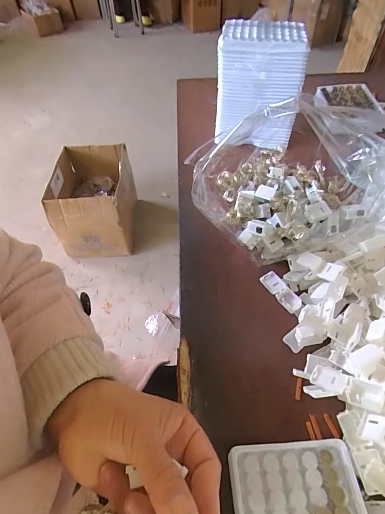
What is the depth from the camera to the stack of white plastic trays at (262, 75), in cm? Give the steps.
Edge pixels: (262, 21), (262, 147)
Actual size parallel to the image plane ≈ 20.9 cm
Size in the image = 147 - 21 = 126 px
Focal length ≈ 300 px
Distance from the camera = focal length · actual size / size in the image = 300 · 20.9 / 126 = 49.8 cm
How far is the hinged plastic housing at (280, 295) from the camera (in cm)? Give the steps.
Edge pixels: (262, 275), (298, 313)
Actual size parallel to the image plane ≈ 6.1 cm
Size in the image = √((298 - 262)² + (313 - 275)²) = 52 px
Distance from the camera = focal length · actual size / size in the image = 300 · 6.1 / 52 = 35.2 cm
